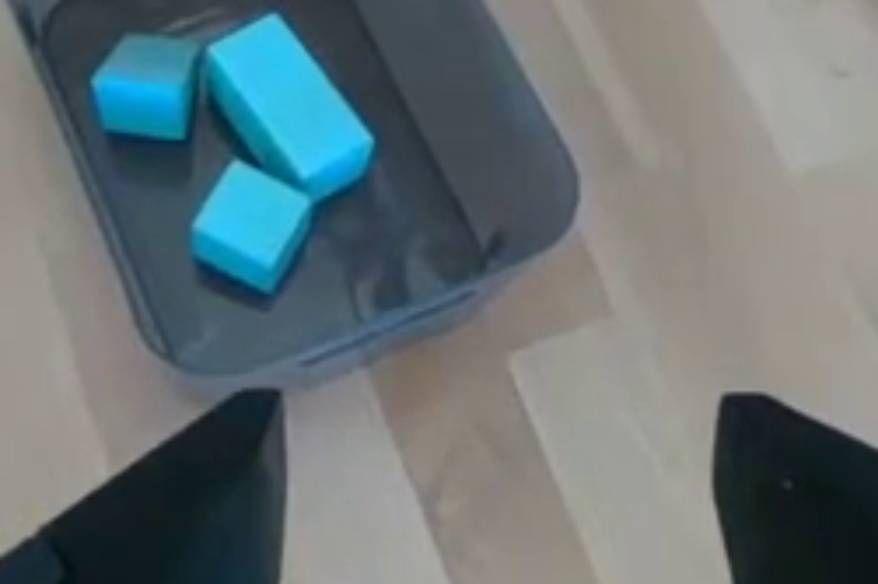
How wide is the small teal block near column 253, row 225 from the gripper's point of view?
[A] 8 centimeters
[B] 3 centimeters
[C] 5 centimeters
B
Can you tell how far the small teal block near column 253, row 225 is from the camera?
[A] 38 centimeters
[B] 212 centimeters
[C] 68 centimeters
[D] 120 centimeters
A
